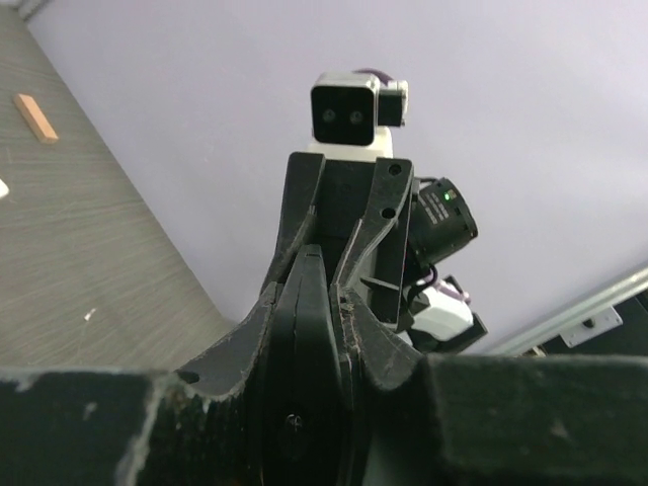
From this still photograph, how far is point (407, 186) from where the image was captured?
0.840 feet

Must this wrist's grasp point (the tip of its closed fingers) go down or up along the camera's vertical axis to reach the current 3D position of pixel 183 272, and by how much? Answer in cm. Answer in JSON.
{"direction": "down", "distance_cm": 3.5}

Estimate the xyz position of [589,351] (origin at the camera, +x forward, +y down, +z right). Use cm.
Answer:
(87.1, 21.8, 53.3)

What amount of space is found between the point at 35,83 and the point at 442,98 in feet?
2.226

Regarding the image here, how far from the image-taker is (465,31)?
2.387ft

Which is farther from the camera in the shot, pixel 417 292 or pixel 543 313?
pixel 543 313

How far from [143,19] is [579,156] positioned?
80.9 centimetres

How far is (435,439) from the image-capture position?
32 millimetres

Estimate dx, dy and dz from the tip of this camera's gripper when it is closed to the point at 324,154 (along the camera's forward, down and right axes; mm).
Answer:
(125, -74, 4)

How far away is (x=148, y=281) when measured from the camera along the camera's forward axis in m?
0.681

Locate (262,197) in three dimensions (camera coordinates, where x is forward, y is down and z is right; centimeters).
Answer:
(81.2, -8.3, -11.3)

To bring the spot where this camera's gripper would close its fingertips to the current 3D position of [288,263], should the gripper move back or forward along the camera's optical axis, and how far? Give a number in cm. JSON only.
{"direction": "forward", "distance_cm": 6.1}

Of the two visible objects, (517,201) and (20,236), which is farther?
(517,201)

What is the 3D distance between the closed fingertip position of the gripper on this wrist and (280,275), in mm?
55

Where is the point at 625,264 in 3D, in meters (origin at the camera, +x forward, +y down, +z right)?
(0.752, 0.038, 0.522)

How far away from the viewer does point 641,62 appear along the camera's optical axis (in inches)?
27.62

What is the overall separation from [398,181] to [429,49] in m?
0.581

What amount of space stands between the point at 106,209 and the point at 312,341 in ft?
2.299

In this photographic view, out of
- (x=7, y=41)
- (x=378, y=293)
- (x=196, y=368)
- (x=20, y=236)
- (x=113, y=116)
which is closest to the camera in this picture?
(x=196, y=368)

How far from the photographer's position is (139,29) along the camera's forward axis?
797 millimetres

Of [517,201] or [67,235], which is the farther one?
[517,201]

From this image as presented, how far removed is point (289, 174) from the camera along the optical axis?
26.7 centimetres

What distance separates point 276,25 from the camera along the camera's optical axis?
76.4 cm

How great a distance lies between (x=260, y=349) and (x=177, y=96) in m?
0.814

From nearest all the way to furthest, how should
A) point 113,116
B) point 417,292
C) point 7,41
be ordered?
point 417,292
point 7,41
point 113,116

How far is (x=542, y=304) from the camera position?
78.0 centimetres
